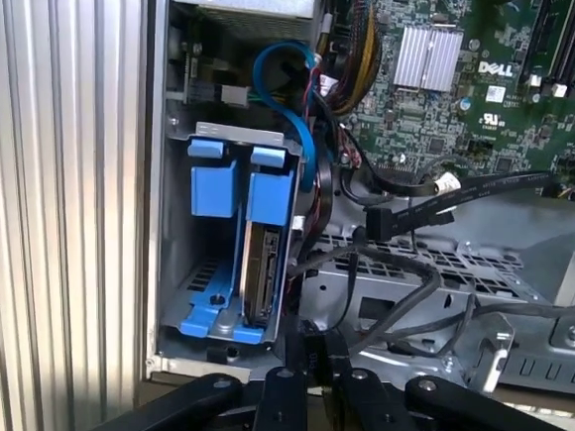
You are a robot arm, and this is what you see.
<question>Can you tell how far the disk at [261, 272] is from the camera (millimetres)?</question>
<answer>~221 mm</answer>
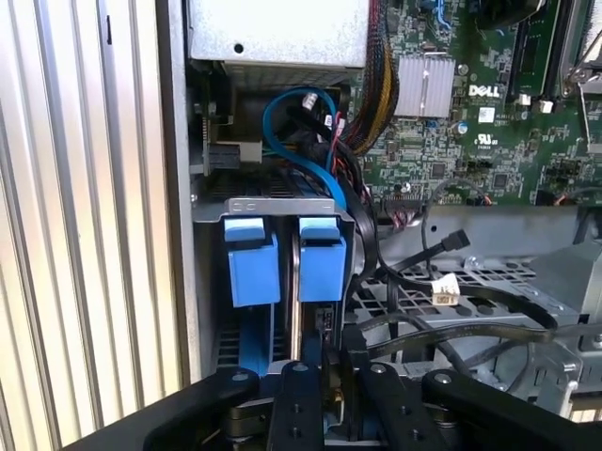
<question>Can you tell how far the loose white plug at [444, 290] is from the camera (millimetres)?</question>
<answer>~187 mm</answer>
